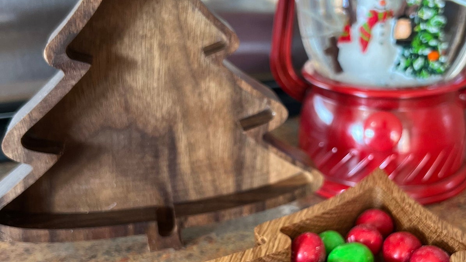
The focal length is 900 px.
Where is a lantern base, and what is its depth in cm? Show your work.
Pixel: (386, 136)
Edges: (300, 121), (464, 149)
Span in pixels = √((464 − 300)² + (149 − 121)²) = 166 px
Physical span ≈ 7.5 cm
Depth = focal length × physical span ÷ span in pixels = 900 × 7.5 ÷ 166 = 40.7 cm
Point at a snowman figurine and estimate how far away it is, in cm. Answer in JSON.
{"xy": [369, 38], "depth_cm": 39.6}
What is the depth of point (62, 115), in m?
0.351
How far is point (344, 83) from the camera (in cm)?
41.0
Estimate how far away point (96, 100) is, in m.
0.352
